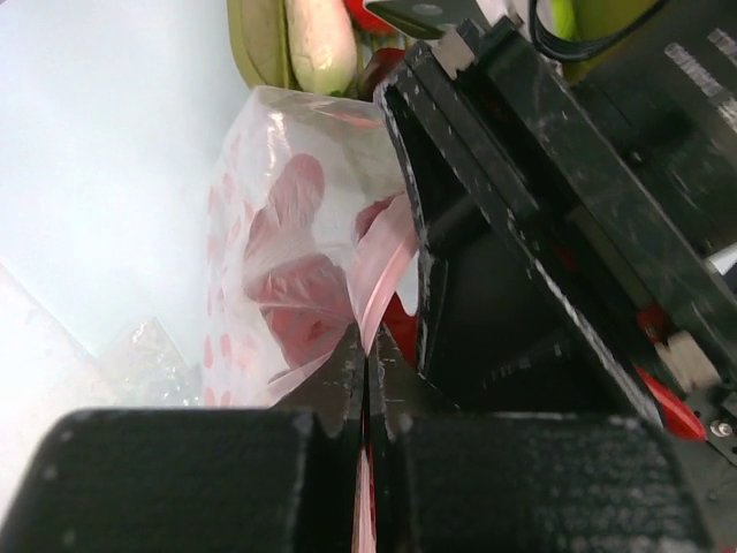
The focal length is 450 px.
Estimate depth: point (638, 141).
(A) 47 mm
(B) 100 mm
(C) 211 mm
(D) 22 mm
B
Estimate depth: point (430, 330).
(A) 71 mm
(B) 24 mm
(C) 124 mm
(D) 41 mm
C
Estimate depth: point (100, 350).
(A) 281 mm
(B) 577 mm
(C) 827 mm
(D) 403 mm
D
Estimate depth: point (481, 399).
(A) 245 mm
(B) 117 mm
B
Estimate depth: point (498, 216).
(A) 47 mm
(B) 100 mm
B
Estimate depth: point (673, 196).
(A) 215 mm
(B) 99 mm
B
